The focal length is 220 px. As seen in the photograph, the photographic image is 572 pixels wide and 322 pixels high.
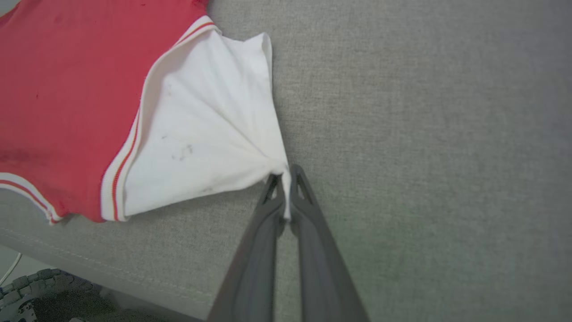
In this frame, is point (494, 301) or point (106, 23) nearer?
point (494, 301)

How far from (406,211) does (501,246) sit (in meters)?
0.049

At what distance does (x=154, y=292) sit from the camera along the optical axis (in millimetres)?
137

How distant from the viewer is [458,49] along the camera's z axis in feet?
0.456

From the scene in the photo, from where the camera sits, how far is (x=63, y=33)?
0.691 feet

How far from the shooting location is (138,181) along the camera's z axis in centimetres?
14.0

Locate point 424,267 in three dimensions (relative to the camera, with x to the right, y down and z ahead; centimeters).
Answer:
(7.2, 5.6, 10.9)

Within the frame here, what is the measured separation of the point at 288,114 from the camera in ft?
0.466

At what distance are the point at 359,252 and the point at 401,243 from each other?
0.022 meters

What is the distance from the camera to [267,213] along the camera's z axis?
7.6 centimetres

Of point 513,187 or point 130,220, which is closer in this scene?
point 513,187

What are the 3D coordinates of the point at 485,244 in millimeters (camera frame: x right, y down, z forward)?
(103, 44, 107)

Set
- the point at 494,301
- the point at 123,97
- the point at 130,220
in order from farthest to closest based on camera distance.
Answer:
the point at 123,97, the point at 130,220, the point at 494,301

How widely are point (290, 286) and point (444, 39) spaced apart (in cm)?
18.7

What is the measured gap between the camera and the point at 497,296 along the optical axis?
0.102m

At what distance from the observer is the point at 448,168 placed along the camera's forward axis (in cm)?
11.8

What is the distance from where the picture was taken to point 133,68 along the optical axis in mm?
180

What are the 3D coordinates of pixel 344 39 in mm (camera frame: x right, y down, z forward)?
(43, -85, 154)

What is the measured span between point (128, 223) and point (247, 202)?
8.8 cm

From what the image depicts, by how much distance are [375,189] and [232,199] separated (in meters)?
0.085

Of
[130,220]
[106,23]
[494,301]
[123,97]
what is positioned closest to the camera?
[494,301]
